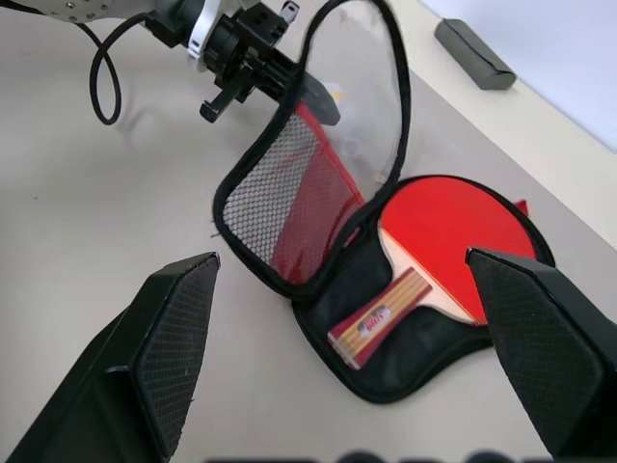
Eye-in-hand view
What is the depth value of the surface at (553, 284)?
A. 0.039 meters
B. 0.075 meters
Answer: B
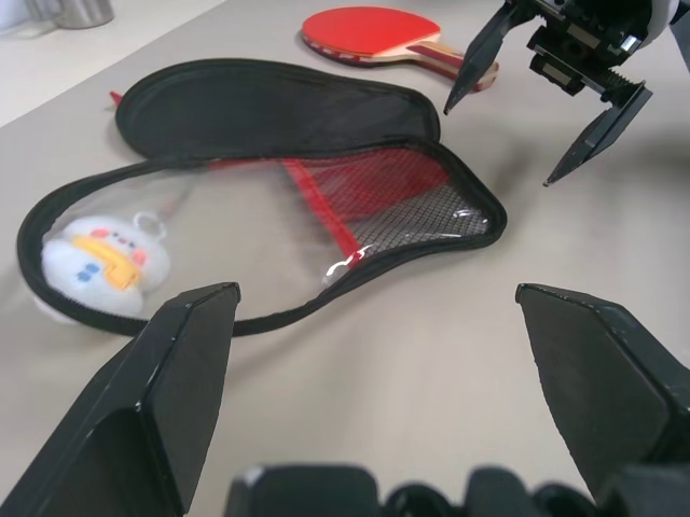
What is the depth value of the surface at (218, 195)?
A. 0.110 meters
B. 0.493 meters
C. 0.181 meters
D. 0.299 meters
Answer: D
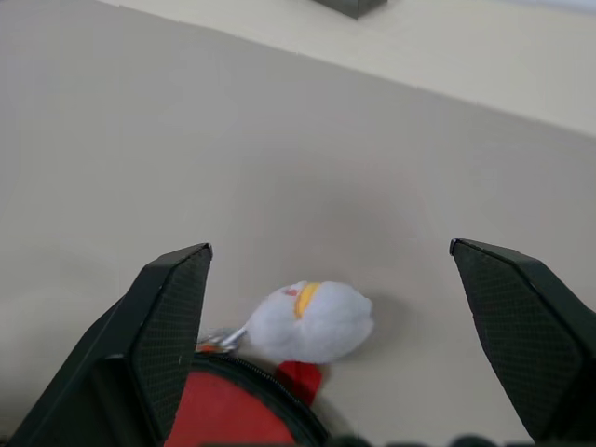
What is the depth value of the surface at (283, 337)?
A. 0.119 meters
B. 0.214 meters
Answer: B
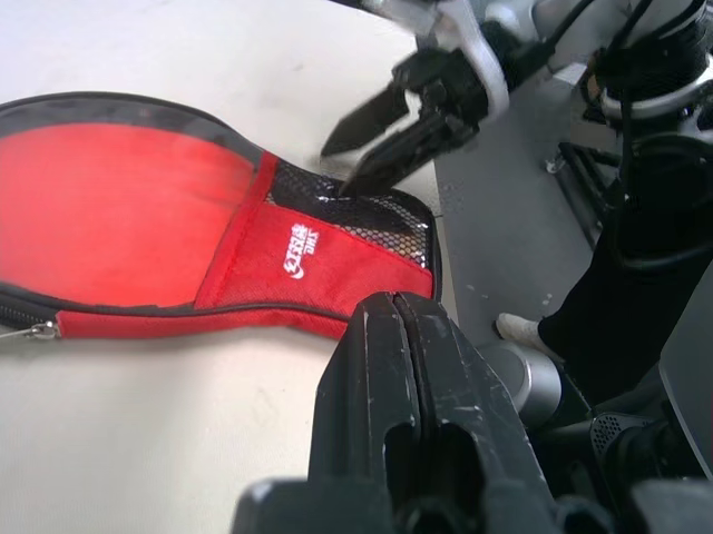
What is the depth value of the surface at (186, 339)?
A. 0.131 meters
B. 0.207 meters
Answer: B
